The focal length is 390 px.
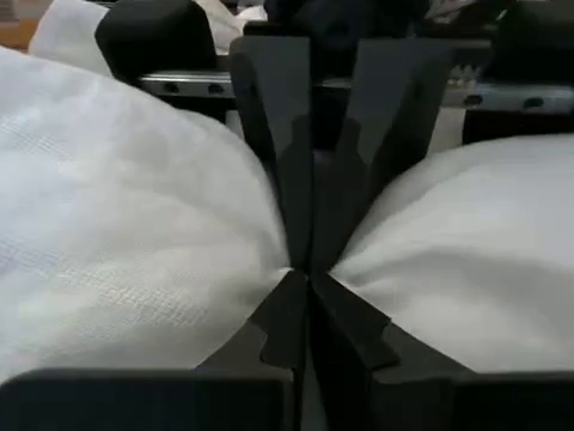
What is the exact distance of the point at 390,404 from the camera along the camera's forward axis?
5.1cm

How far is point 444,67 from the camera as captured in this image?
0.408 feet

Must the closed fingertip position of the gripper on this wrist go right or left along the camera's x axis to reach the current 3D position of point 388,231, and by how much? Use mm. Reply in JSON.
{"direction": "right", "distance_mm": 25}

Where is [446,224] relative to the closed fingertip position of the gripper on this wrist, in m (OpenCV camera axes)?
(0.042, -0.018, 0.008)

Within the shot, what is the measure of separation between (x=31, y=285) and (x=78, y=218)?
2.2 cm

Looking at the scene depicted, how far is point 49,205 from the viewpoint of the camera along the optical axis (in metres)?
0.11

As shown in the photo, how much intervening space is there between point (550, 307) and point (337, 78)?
103 mm

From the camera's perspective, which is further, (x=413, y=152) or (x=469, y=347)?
(x=413, y=152)

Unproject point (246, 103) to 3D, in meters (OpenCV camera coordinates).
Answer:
(-0.014, -0.040, 0.138)

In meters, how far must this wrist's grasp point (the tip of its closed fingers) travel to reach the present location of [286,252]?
0.01

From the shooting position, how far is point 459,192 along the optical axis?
12.7 cm

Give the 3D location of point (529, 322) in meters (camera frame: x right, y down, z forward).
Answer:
(0.064, 0.028, 0.104)

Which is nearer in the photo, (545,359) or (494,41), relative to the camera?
(545,359)

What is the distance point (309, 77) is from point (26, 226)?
0.10 meters

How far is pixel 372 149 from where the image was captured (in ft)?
0.39

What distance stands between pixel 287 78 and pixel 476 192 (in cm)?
7.1

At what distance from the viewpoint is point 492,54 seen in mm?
136

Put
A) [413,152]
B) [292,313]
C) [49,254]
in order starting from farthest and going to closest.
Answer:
[413,152]
[49,254]
[292,313]

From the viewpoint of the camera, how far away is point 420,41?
122mm

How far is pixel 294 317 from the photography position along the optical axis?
7.5cm

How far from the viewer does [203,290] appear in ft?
0.35

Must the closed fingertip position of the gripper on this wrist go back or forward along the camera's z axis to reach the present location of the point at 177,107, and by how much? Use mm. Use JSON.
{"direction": "forward", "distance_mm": 62}

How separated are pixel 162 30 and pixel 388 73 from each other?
8.1cm

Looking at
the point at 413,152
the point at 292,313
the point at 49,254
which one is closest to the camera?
the point at 292,313

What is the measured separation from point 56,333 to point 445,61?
0.14 metres

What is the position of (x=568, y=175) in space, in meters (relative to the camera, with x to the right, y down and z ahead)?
(0.094, -0.013, 0.132)

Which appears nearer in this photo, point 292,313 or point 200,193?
point 292,313
